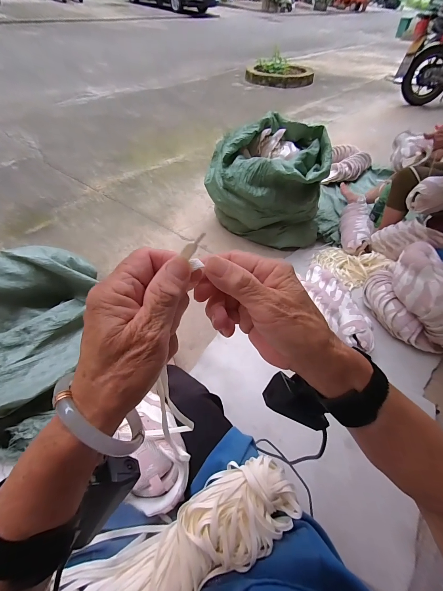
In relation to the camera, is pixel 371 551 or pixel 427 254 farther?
pixel 427 254

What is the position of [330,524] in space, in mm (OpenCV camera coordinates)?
(300, 630, 727)

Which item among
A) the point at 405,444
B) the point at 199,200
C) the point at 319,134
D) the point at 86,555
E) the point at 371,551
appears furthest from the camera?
the point at 199,200

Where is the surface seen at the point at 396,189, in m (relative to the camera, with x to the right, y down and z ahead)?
(0.852, -0.519, 1.285)

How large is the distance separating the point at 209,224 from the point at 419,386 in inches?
51.78

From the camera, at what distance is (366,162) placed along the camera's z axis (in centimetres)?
218.7

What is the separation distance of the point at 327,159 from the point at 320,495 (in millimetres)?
1357

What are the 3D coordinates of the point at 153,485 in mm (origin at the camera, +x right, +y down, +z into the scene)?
(-113, 315, 437)

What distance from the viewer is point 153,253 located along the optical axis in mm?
179

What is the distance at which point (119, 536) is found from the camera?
0.395 meters

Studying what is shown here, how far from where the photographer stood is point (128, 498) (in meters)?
0.423

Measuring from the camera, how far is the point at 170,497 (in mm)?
438

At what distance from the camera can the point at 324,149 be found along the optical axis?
130.5cm

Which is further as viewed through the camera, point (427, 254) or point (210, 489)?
point (427, 254)

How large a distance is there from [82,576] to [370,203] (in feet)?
6.086

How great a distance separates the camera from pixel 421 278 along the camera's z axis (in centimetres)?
96.9

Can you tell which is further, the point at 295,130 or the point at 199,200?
the point at 199,200

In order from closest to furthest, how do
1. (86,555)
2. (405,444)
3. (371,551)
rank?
1. (405,444)
2. (86,555)
3. (371,551)

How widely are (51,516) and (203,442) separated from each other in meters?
0.366

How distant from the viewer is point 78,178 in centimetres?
207.6

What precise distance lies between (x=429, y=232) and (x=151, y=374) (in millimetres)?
1416

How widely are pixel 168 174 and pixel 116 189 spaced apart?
44.2 centimetres

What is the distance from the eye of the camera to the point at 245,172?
3.977 ft
